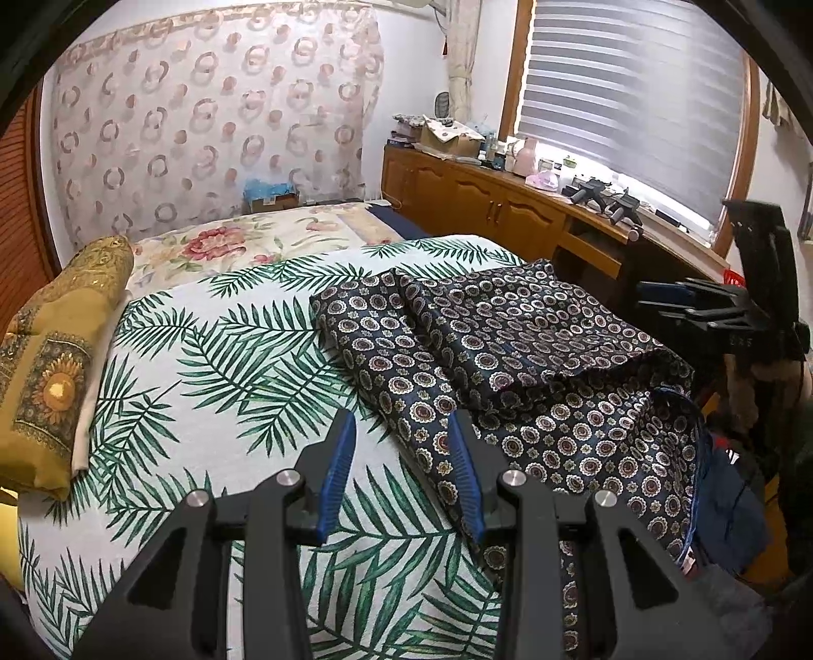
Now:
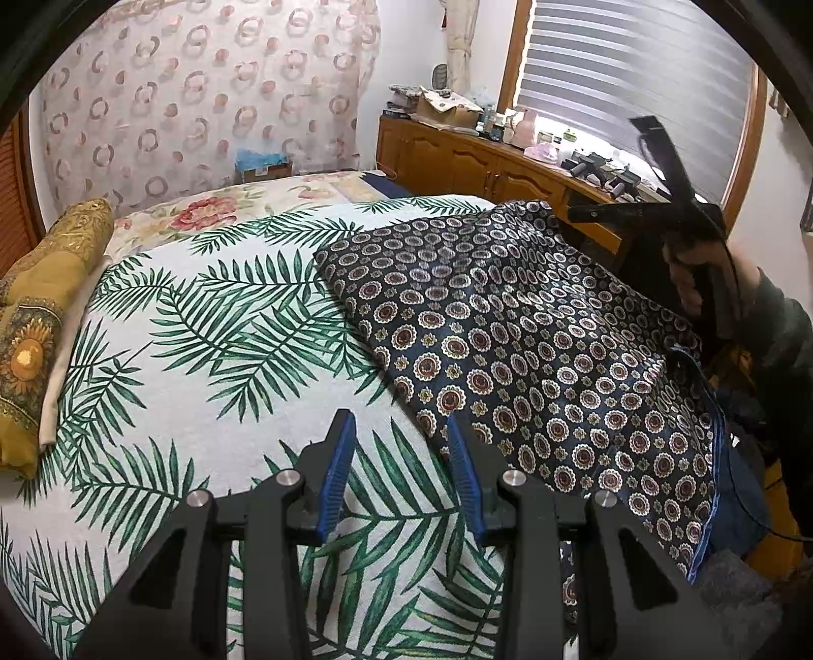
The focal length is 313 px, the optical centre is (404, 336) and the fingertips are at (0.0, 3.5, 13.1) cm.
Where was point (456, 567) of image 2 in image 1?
[453, 578]
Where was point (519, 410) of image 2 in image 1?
[508, 449]
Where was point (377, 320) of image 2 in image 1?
[373, 368]
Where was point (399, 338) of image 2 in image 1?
[396, 384]
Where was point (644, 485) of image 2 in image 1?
[632, 506]
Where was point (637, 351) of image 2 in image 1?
[621, 390]
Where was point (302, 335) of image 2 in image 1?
[319, 380]
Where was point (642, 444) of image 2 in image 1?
[630, 469]
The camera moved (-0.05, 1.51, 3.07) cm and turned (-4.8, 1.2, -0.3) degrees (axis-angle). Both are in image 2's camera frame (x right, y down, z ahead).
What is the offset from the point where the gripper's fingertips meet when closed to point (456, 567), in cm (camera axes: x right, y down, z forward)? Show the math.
Match in image 1: (453, 578)
Lens distortion: too large to triangulate
Depth by eye ≈ 12.3 cm
Right of the camera ≈ 2.6 cm
Down from the camera ≈ 11.5 cm
Offset = (right, down, depth) − fingertips = (2.6, 11.5, 12.3) − (0.0, 3.5, 13.1) = (2.6, 8.0, -0.8) cm
Would the fingertips close on that exact spot? no
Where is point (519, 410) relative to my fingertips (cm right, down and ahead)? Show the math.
Match in image 1: (508, 449)
Lens distortion: too large to triangulate
Depth by eye ≈ 17.1 cm
Right of the camera ≈ 6.7 cm
Down from the camera ≈ 4.4 cm
Offset = (right, down, depth) − fingertips = (6.7, 4.4, 17.1) − (0.0, 3.5, 13.1) = (6.7, 0.9, 4.0) cm
Would the fingertips close on that exact spot? no
